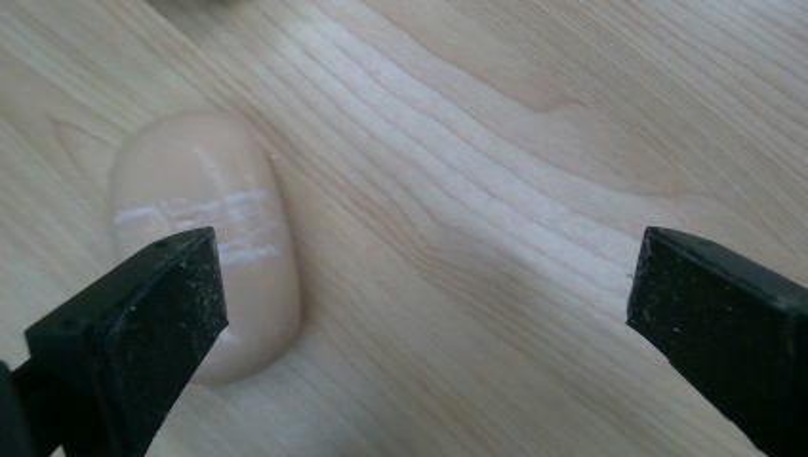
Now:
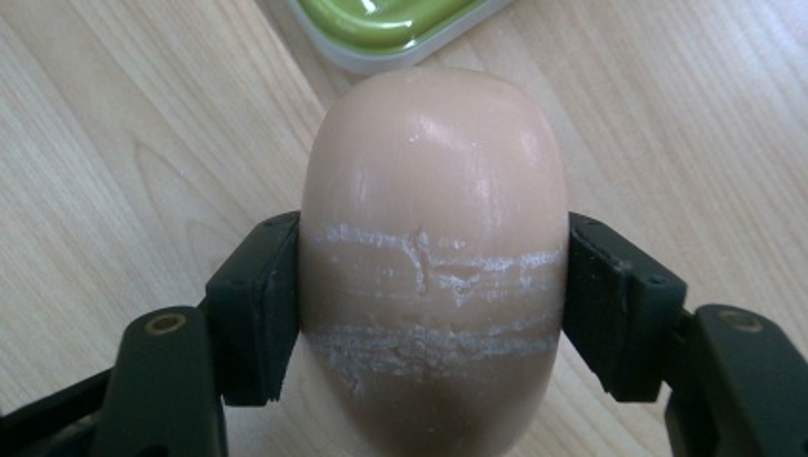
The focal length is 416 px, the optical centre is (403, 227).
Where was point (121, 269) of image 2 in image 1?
[62, 229]
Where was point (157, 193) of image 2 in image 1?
[77, 156]
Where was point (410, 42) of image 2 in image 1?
out of view
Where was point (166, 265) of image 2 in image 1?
[98, 214]
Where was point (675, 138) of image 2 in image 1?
out of view
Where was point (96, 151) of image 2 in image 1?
[23, 138]
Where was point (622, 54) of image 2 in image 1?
out of view
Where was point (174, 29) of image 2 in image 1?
[62, 23]
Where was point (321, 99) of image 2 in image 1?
[190, 37]
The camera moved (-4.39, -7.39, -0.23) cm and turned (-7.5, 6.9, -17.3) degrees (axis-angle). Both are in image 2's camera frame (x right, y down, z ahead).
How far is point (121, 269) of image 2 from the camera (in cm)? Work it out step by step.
In image 1: (62, 229)
Lens distortion: small
With the camera's turn undone = (62, 229) rotated by (7.5, -6.9, 17.3) degrees = (-15, 47)
Shift in y = 47 - 269 = -222 px
Pixels from centre = 47 - 227 = -180 px
Depth = (focal length * move down - pixels from centre * move ahead) / shift = (416 * (-7.39) - (-180) * (-0.23)) / (-222) = (-3074.24 - 41.4) / (-222) = -3115.64 / (-222) = 14.0 cm
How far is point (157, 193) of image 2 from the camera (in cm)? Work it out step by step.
In image 1: (77, 156)
Lens distortion: small
With the camera's turn undone = (77, 156) rotated by (7.5, -6.9, 17.3) degrees = (20, -32)
Shift in y = -32 - 193 = -225 px
Pixels from centre = -32 - 227 = -259 px
Depth = (focal length * move down - pixels from centre * move ahead) / shift = (416 * (-7.39) - (-259) * (-0.23)) / (-225) = (-3074.24 - 59.57) / (-225) = -3133.81 / (-225) = 13.9 cm
